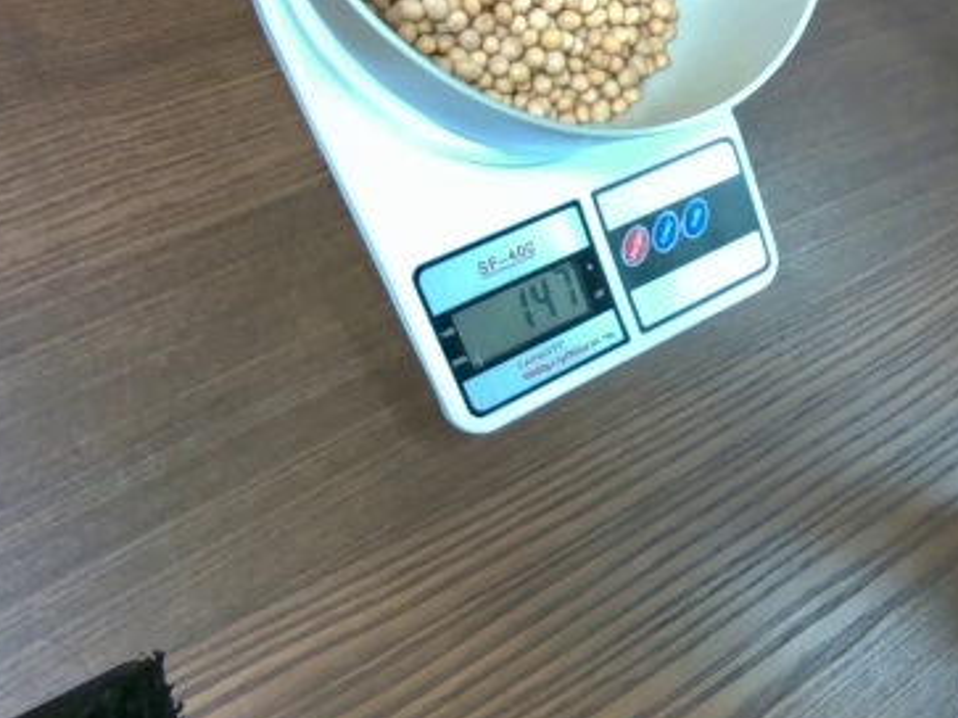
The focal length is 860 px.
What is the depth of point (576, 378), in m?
0.310
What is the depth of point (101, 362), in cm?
25.9
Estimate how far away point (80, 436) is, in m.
0.257
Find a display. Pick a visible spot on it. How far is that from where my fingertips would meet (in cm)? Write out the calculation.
Where the fingertips would meet: at (585, 714), depth ≈ 9.5 cm
Display: at (542, 304), depth ≈ 30.1 cm
Ahead = object depth − fingertip depth = 30.1 − 9.5 = 20.6 cm
Right of the fingertips ≈ -1.7 cm
Down from the fingertips ≈ -7.1 cm
Total distance = √(ahead² + right² + down²) = √(20.6² + (-1.7)² + (-7.1)²) = 21.9 cm
